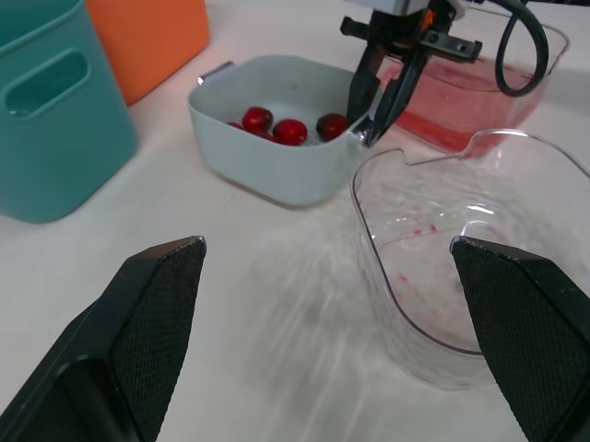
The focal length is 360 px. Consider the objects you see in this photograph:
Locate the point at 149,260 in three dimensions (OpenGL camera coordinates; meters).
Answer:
(-0.030, -0.008, -0.074)

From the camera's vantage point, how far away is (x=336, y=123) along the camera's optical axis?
35.8 centimetres

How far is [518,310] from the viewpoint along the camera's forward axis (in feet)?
0.237

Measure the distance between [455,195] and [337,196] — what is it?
0.338 ft

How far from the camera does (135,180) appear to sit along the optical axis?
1.202ft

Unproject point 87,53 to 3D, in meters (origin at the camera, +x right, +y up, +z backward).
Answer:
(-0.185, 0.147, -0.314)

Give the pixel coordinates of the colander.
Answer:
(268, 169)

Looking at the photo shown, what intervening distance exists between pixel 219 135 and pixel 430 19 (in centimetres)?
17.7

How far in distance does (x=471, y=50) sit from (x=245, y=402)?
26.3cm

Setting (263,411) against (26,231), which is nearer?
(263,411)

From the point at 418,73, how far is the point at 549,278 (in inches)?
8.83

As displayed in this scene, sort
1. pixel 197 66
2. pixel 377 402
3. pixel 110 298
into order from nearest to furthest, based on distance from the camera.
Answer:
pixel 110 298
pixel 377 402
pixel 197 66

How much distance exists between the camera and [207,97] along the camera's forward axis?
1.131ft

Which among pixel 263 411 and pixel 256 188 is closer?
pixel 263 411

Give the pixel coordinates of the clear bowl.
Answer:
(460, 211)

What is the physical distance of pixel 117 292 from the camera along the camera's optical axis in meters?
0.065

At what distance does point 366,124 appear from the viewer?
284 mm

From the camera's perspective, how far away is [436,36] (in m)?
0.237

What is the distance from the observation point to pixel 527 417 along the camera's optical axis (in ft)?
0.226
